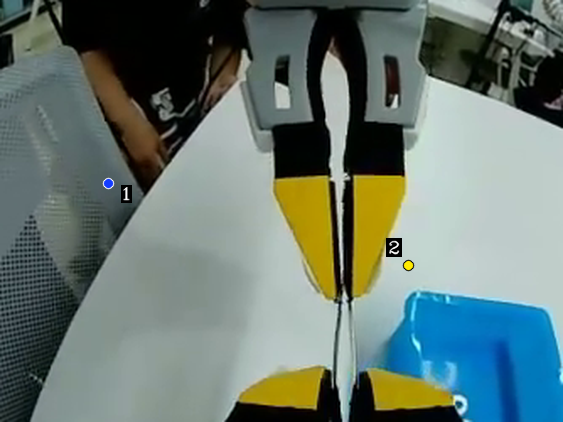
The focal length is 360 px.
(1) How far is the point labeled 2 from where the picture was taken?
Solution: 297 mm.
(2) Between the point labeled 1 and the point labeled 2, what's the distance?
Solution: 278 mm.
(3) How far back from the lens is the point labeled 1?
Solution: 295 mm.
